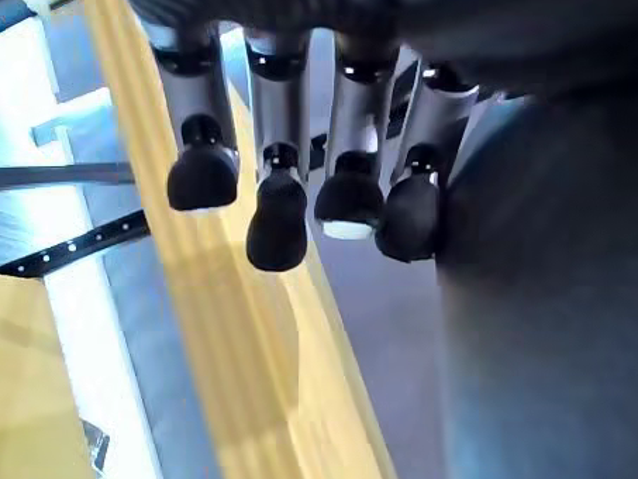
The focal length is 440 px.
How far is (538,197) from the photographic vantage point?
0.227 ft

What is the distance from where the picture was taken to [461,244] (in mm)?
85

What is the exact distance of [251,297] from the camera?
0.217 metres

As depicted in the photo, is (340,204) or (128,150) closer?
(340,204)

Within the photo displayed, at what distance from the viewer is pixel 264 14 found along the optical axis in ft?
0.215

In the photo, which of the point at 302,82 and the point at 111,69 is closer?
the point at 302,82

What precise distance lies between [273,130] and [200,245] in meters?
0.135

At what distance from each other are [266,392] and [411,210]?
13.4 cm

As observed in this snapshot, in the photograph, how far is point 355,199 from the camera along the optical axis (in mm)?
106

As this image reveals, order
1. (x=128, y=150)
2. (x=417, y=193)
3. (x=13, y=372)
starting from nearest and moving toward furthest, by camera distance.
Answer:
(x=417, y=193) → (x=128, y=150) → (x=13, y=372)

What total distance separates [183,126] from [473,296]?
0.081 m

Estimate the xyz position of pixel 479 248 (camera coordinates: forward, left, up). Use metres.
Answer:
(0.079, -0.029, -0.002)

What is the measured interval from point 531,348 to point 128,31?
0.960ft

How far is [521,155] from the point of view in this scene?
0.073 meters

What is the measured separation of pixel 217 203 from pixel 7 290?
2.342 ft

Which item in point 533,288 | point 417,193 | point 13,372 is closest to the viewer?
point 533,288

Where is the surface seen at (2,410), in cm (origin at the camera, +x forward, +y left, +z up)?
(54.9, 42.4, -22.8)

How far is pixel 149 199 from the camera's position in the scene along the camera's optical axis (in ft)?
0.810

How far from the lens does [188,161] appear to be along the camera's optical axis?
112mm

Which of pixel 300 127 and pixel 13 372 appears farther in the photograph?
pixel 13 372

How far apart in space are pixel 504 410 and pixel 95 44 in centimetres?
30.9

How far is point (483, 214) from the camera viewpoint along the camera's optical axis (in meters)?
0.080

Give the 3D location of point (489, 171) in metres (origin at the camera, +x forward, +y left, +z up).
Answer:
(0.080, -0.030, 0.012)
